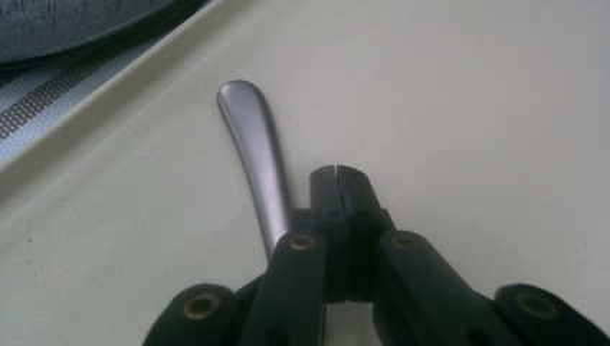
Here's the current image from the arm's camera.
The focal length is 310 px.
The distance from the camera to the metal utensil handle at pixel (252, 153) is 118 mm.
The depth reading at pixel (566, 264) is 112 mm.
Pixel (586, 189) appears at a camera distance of 123 mm.
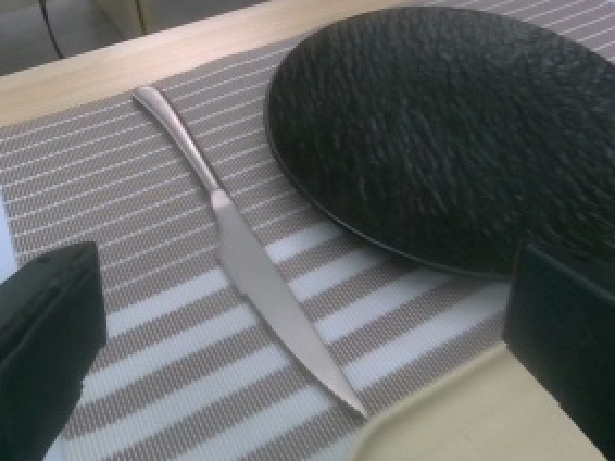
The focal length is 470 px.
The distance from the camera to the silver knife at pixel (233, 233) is 227 mm.
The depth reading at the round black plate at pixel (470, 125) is 274 mm.
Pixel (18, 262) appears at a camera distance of 210 mm.
